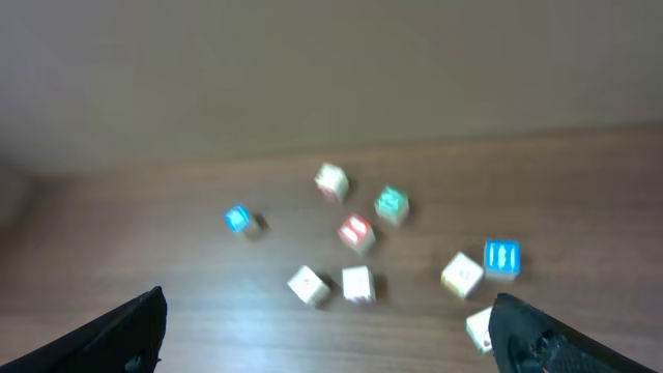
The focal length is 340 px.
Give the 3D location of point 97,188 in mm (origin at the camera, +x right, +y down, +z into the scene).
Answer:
(-445, 5, 643)

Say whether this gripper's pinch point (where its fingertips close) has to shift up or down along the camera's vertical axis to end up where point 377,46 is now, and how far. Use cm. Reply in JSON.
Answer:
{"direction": "up", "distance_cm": 18.2}

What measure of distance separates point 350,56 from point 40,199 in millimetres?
708

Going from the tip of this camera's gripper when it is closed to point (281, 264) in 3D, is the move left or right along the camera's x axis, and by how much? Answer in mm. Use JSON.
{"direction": "left", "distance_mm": 62}

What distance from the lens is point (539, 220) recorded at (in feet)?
1.24

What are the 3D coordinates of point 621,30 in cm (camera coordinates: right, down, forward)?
(27.3, -14.4, 31.1)

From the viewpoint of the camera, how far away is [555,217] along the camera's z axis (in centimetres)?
37.4

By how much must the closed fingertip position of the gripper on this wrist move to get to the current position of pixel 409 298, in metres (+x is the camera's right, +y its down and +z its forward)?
(0.091, 0.092, 0.279)

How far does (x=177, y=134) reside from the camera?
0.53 m

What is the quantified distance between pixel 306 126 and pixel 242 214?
0.15 m

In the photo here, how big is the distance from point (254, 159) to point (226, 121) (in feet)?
0.28

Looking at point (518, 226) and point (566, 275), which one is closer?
point (566, 275)

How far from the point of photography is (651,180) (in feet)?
1.20

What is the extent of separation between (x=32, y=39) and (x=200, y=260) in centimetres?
34.3

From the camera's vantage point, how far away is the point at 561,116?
0.41 meters

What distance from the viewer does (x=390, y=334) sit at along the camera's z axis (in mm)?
361

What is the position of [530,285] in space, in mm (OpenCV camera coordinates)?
(211, 104, 346)

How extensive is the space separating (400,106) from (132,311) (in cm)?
39.4

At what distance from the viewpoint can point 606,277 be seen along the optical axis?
33.1 centimetres

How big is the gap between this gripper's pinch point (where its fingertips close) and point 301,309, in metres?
0.33

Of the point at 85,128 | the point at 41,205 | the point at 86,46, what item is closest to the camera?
the point at 86,46

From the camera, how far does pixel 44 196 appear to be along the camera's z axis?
68.1 cm

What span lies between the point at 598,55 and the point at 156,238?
0.62 metres

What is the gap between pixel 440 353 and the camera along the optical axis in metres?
0.34

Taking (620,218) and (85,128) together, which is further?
(85,128)

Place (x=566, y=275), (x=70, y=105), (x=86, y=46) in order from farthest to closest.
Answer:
(x=70, y=105), (x=86, y=46), (x=566, y=275)

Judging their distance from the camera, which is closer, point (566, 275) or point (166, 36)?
point (566, 275)
